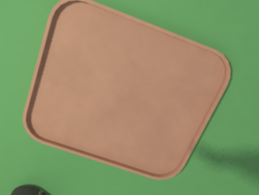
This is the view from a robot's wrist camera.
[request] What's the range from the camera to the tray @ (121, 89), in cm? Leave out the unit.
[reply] 37.1
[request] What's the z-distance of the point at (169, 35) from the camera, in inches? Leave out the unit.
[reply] 13.8
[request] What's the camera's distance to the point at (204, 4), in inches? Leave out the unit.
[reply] 13.5
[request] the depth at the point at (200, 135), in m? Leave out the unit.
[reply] 0.391
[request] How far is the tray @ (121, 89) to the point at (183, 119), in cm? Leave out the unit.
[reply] 11.3
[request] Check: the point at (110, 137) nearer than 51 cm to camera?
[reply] yes
